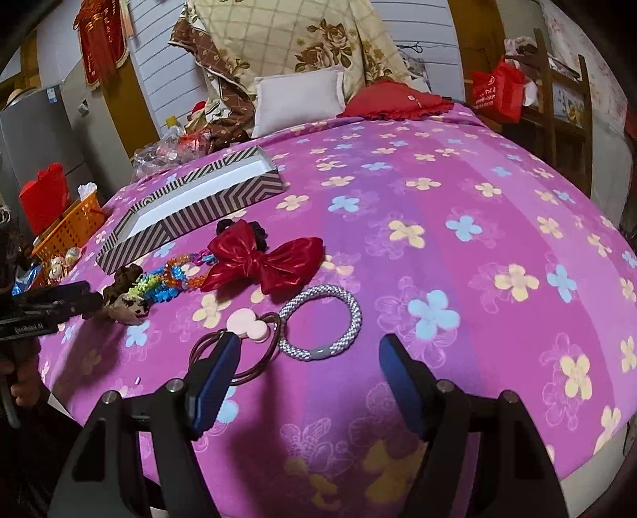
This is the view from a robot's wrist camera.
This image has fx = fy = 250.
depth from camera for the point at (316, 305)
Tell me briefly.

About 173 mm.

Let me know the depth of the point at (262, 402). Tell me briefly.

I'd estimate 129 mm.

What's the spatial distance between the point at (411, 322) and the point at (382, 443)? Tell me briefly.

Around 77 mm.

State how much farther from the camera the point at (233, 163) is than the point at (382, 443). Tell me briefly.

Close to 381 mm.

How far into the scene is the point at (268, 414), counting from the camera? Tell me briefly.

122 mm.

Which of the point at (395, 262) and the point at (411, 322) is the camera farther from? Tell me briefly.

Looks like the point at (395, 262).

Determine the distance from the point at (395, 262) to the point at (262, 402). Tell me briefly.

Looks like 140 mm.

